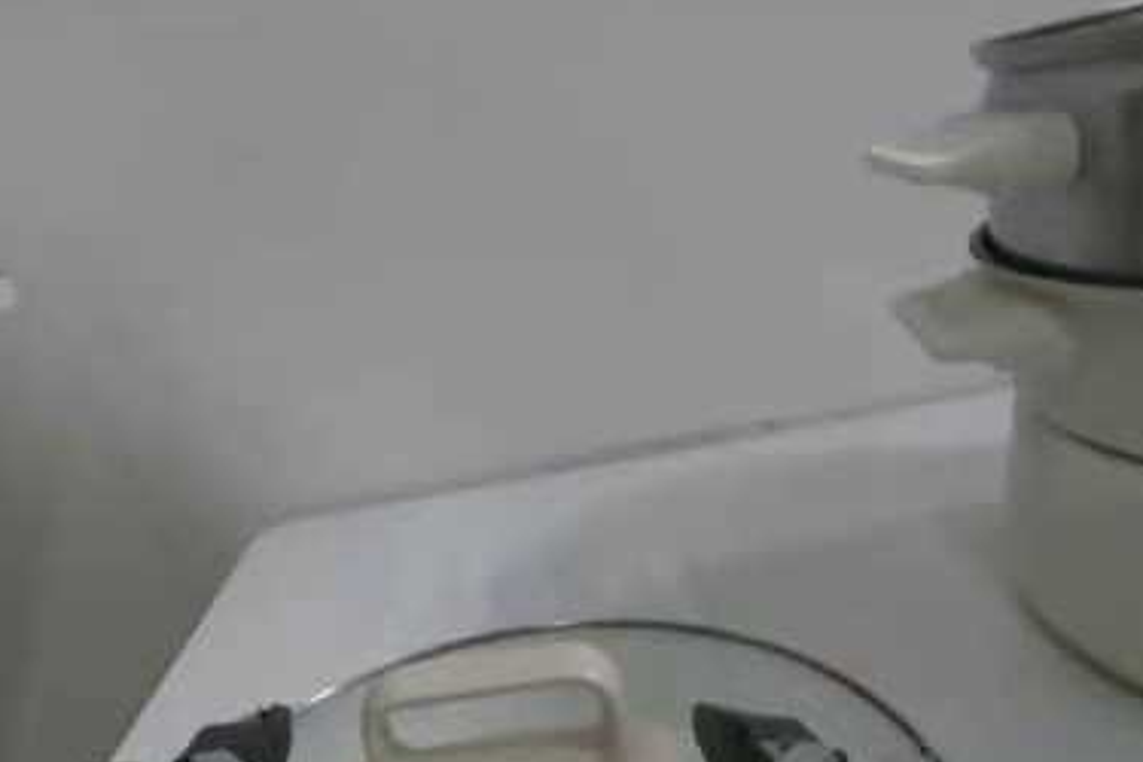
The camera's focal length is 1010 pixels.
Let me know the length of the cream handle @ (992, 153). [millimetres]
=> 67
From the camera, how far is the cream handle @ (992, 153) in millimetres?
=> 314
